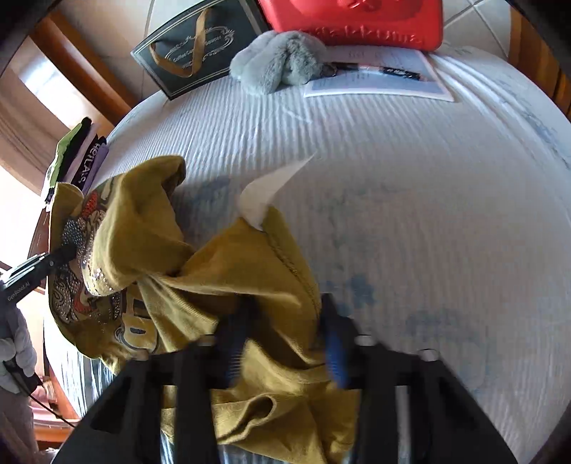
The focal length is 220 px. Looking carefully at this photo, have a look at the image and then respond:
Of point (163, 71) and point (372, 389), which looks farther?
point (163, 71)

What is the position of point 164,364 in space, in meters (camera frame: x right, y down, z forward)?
(-0.045, 0.046, 0.064)

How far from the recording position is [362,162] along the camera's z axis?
199 millimetres

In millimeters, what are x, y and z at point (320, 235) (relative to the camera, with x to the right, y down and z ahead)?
(30, -5, 181)

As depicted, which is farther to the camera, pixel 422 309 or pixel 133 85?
pixel 133 85

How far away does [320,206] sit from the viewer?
192 mm

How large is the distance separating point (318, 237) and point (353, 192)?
5.4 centimetres

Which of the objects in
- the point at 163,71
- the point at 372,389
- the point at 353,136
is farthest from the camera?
the point at 163,71

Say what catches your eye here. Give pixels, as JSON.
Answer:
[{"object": "red case", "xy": [353, 18]}]

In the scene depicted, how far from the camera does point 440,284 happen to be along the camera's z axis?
13.8 cm

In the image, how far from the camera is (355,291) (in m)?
0.16

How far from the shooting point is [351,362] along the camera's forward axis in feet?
0.22

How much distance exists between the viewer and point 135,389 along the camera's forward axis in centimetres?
4.5

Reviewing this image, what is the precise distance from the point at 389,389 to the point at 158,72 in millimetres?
591

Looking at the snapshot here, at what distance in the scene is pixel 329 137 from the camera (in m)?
0.22

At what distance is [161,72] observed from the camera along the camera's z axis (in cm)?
32.0

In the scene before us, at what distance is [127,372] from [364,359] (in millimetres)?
85

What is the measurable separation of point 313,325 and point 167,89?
553 mm
